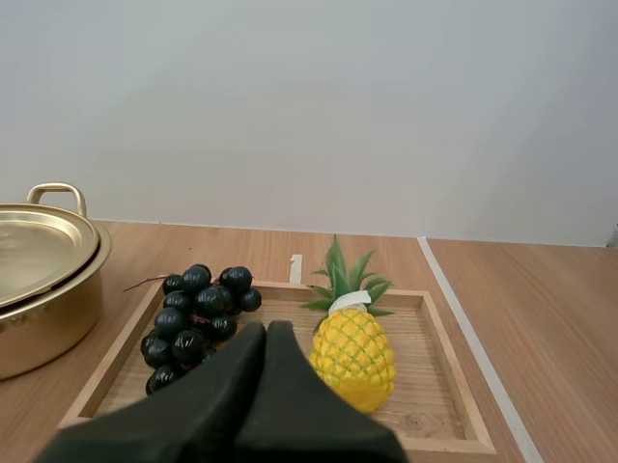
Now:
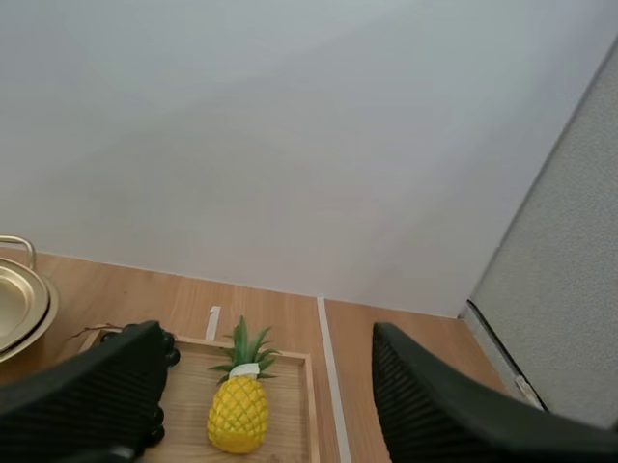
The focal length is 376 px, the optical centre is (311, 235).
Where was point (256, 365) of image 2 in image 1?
[365, 292]
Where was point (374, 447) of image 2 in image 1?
[551, 403]
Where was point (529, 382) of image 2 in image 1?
out of view
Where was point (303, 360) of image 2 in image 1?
[421, 298]
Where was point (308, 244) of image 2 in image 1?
[399, 167]
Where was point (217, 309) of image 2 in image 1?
[299, 257]
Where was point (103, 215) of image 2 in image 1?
[157, 164]
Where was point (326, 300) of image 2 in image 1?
[430, 240]
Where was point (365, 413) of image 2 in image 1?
[522, 360]
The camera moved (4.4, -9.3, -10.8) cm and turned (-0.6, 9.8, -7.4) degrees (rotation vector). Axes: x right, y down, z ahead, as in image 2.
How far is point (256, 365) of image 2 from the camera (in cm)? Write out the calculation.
Same point in image 1: (365, 292)
Lens distortion: small
Corrected for the turn = (365, 292) rotated by (0.6, -9.8, 7.4) degrees = (293, 290)
Parallax in y = 290 - 365 = -75 px
Pixels from centre = 290 - 235 = 55 px
Depth = (focal length × move down - pixels from centre × move ahead) / parallax = (376 × (-9.3) - 55 × (-10.8)) / (-75) = (-3496.8 - (-594)) / (-75) = -2902.8 / (-75) = 38.7 cm
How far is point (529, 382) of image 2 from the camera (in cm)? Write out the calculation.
Same point in image 1: out of view, so can't triangulate
Depth ≈ 51.5 cm
